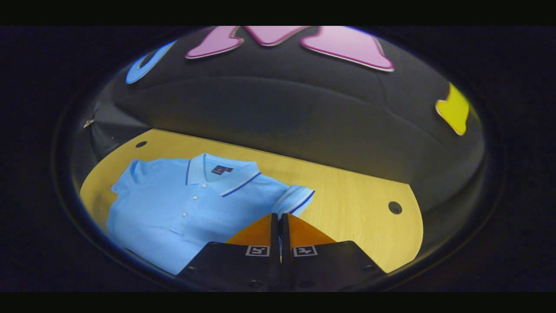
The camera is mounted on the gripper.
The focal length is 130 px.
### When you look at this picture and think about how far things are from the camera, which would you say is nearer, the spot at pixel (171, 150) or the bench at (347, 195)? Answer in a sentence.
I'd say the bench at (347, 195).

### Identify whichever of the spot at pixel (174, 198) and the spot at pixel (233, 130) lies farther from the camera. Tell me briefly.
Probably the spot at pixel (233, 130).

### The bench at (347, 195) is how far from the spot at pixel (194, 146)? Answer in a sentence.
It comes to 47.9 cm.

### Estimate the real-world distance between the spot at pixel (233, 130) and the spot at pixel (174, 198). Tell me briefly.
Around 25.6 cm, point to point.

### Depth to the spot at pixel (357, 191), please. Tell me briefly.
Estimated at 29.5 cm.

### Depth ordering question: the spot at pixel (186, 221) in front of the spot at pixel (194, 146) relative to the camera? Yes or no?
Yes.

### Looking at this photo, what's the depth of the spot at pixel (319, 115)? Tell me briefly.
Roughly 23.8 cm from the viewpoint.

